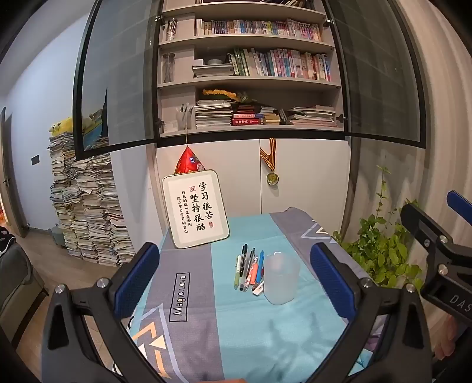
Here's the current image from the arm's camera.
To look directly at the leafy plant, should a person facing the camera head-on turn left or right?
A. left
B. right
A
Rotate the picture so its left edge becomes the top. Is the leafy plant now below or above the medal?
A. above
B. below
B
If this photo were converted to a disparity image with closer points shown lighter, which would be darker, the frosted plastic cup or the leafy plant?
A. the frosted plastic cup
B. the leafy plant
B
